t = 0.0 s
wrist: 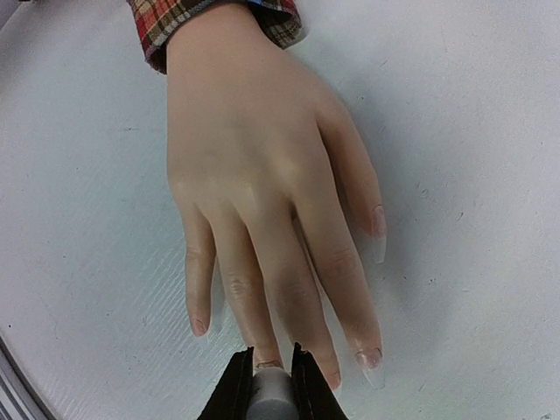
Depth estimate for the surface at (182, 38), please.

0.125 m.

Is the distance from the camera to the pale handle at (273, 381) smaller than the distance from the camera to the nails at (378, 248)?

Yes.

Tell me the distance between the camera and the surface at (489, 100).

0.137 m.

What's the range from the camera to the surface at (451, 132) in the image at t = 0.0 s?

0.138 m.

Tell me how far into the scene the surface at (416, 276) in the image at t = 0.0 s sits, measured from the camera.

0.131 m.

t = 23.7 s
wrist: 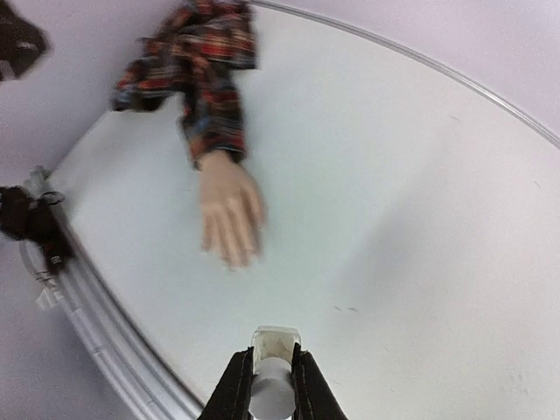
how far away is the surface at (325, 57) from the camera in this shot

0.556 m.

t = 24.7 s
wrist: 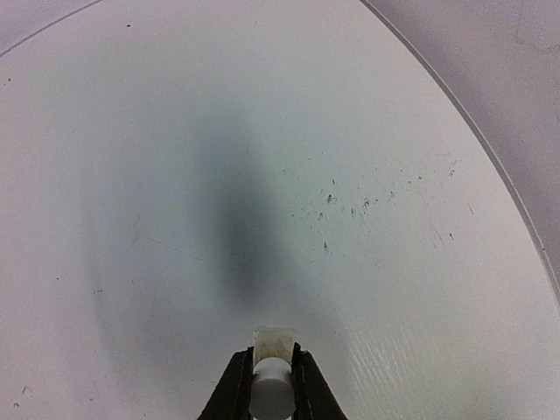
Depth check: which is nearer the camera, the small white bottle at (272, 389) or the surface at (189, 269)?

The small white bottle at (272, 389).

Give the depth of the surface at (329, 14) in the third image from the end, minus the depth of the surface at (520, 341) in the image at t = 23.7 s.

-0.137 m.

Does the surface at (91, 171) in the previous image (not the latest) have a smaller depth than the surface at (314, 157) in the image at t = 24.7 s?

No.

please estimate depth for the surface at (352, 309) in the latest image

0.174 m.

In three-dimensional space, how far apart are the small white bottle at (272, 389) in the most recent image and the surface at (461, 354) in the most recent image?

0.161 m.

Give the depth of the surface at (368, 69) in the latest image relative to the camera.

0.246 m.

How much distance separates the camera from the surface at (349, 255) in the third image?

0.186 m.

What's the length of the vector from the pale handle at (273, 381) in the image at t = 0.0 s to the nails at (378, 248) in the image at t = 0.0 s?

0.076 m.

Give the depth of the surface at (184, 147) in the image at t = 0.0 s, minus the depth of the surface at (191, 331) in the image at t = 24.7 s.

-0.047 m.

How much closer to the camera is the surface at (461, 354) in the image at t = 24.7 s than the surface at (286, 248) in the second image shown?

0.256 m.

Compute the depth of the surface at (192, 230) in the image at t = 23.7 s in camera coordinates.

0.453 m.

